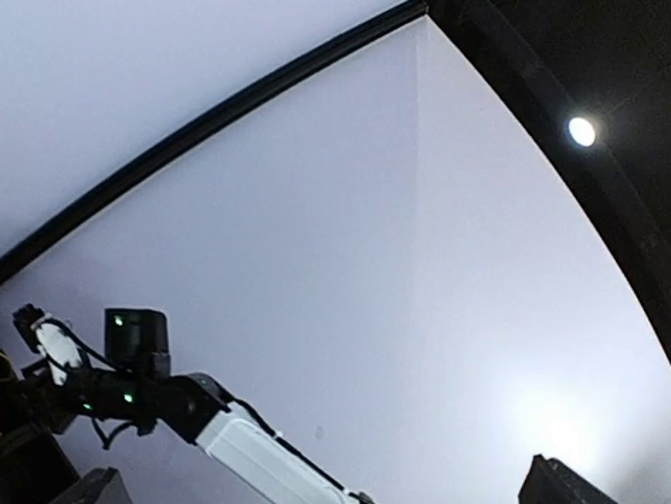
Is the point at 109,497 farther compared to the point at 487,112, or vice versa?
the point at 487,112

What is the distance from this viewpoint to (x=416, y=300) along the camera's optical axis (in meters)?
0.72

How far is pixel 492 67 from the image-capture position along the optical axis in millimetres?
2829

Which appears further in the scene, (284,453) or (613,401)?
(613,401)

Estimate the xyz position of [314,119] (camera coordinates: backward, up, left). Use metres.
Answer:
(-0.775, 0.215, 0.034)

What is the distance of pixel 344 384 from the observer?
0.71m

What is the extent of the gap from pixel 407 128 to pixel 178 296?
0.45 metres

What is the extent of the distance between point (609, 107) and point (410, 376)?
7.789 ft

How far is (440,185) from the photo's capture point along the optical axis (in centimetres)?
75.5

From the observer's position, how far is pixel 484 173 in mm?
757

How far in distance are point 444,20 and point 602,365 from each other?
111.59 inches

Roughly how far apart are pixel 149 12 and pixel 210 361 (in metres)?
0.50

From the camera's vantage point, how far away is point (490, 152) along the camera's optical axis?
0.76 metres

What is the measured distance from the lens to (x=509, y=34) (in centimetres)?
251.4

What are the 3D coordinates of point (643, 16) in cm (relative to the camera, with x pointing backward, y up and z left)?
(-181.3, 110.3, -148.0)

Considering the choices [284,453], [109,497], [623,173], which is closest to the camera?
[109,497]

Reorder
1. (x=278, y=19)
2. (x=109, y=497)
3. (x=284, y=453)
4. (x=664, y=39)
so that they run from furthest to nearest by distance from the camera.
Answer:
(x=664, y=39) > (x=278, y=19) > (x=284, y=453) > (x=109, y=497)

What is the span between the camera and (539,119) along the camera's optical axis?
2710mm

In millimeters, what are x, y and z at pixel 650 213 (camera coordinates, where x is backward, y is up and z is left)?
(-2408, 209, -1821)

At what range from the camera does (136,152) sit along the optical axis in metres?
0.73

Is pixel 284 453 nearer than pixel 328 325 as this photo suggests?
Yes

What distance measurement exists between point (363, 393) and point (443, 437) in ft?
0.46

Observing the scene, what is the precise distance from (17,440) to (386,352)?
0.53m
